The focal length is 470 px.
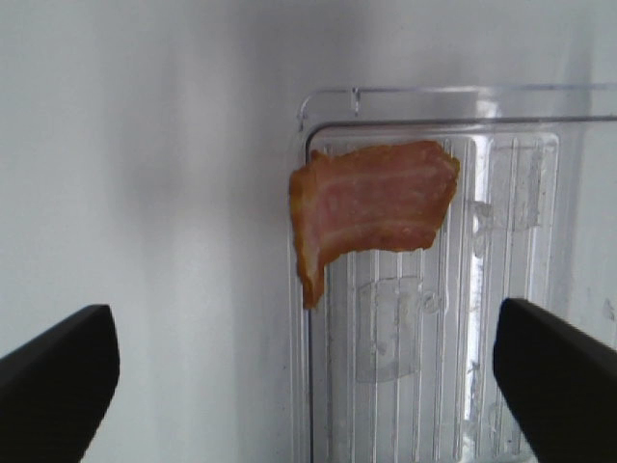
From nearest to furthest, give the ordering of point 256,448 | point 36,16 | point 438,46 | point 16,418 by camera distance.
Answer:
point 16,418, point 36,16, point 438,46, point 256,448

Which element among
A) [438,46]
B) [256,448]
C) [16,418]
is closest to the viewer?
[16,418]

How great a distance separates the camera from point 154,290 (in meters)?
0.213

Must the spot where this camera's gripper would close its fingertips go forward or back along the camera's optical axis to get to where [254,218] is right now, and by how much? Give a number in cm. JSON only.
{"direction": "forward", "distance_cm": 9.2}

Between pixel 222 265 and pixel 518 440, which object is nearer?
pixel 222 265

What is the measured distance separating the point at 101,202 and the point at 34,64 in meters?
0.060

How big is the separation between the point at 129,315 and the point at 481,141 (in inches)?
7.01

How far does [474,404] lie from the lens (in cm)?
24.5

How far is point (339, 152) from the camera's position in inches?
8.34

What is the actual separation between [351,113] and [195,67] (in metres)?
0.069

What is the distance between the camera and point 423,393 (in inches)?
9.43

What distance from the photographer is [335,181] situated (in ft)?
0.670

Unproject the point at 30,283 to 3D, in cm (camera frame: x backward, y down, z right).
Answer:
(-20.5, 3.1, -11.8)

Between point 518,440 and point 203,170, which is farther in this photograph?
point 518,440

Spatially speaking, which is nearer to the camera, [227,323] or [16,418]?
[16,418]

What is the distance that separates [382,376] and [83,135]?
17.6 centimetres

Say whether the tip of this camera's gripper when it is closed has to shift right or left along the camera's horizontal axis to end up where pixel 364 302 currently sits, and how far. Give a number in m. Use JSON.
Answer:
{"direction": "right", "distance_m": 0.028}

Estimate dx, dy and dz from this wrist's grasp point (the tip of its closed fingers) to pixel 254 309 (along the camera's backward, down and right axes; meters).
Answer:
(-0.100, 0.014, -0.024)

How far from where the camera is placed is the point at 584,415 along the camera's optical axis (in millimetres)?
88

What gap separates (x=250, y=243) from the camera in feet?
0.705

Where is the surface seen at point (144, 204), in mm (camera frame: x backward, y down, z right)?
(-206, -2, -70)

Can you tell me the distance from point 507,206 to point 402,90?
0.076 m

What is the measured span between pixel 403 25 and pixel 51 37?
0.474 ft

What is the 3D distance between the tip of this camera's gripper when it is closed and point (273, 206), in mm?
100

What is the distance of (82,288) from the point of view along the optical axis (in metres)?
0.209

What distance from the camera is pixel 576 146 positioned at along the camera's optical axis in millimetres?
227

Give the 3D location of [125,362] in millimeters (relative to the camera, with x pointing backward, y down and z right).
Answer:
(-217, 69, -82)
